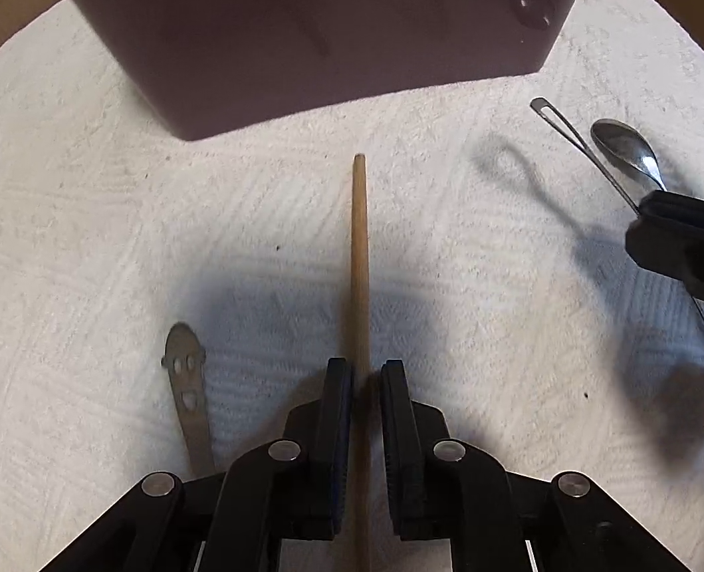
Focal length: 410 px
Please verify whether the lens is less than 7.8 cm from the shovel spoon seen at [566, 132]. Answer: Nope
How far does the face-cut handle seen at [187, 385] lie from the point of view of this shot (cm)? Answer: Its depth is about 12.9 cm.
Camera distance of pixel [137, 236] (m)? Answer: It's about 0.144 m away.
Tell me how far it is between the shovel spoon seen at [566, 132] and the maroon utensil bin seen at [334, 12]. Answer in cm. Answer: Around 10.7 cm.
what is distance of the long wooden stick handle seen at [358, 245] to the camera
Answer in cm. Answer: Around 13.9 cm.
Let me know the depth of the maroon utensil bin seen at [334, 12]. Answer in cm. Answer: Roughly 10.7 cm from the viewpoint.
